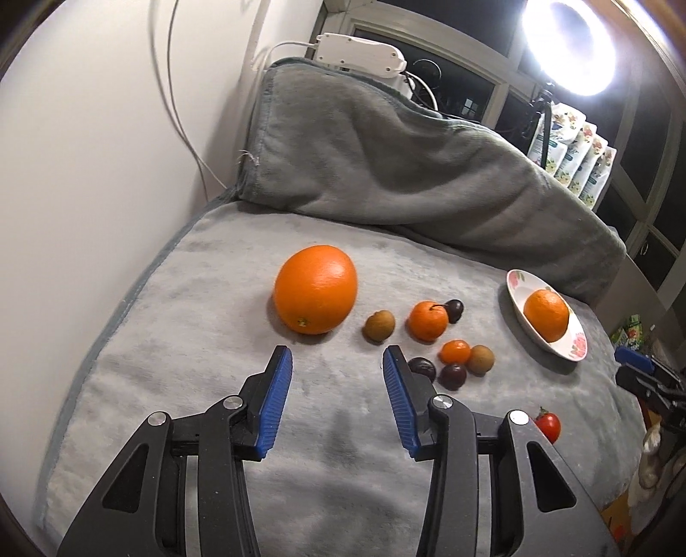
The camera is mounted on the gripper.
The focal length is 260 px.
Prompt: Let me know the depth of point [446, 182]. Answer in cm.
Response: 32.6

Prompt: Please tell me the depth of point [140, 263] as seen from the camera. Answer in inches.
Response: 7.7

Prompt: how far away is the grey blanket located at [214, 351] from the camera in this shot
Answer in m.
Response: 0.167

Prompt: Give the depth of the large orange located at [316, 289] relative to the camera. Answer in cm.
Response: 17.8

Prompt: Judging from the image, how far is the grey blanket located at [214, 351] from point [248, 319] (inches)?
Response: 1.6

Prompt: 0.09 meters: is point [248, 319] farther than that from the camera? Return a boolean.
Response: True

